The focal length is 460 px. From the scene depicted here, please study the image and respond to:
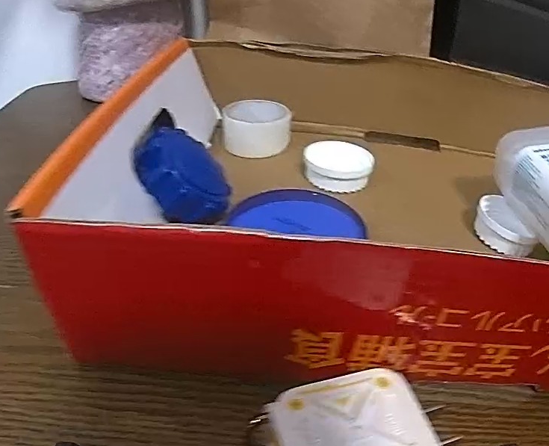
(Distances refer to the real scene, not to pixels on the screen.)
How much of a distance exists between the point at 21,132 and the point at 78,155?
0.819 feet

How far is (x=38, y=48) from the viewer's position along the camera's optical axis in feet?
1.525

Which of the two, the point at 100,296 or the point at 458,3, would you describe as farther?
the point at 458,3

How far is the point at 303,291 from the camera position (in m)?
0.128

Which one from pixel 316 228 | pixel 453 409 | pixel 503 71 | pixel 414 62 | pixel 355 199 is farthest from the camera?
pixel 503 71

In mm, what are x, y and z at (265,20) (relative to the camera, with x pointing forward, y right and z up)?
(389, -9, 184)

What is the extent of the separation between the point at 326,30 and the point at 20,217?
324 millimetres

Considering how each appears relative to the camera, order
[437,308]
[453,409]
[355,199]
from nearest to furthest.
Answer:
[437,308], [453,409], [355,199]

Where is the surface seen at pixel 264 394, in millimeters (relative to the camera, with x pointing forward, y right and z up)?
(156, -4, -61)

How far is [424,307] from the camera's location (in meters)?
0.128

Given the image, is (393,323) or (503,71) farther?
(503,71)

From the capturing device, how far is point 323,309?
133 mm

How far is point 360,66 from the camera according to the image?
306 mm

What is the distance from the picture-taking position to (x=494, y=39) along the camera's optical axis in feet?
1.076

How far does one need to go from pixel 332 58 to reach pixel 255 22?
0.127 meters

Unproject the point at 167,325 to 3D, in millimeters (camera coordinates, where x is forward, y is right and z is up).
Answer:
(144, -35, -32)

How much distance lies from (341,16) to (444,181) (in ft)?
0.585

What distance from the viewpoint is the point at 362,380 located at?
12.5cm

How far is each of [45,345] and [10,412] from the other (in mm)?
34

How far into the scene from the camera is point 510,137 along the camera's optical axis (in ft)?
0.741

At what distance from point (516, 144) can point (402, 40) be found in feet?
0.634

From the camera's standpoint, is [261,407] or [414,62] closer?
[261,407]

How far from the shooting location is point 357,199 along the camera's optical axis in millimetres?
262
